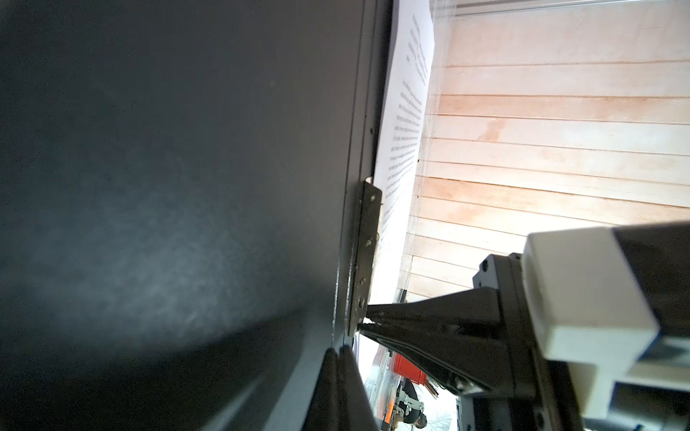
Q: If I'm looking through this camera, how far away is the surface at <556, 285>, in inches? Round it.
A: 3 inches.
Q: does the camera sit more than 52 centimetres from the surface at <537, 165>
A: Yes.
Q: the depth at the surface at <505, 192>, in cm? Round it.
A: 77 centimetres.
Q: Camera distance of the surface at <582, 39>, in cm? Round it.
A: 62 centimetres.
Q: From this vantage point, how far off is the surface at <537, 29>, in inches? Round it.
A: 26 inches.
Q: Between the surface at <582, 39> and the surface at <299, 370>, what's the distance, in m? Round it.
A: 0.97 metres.
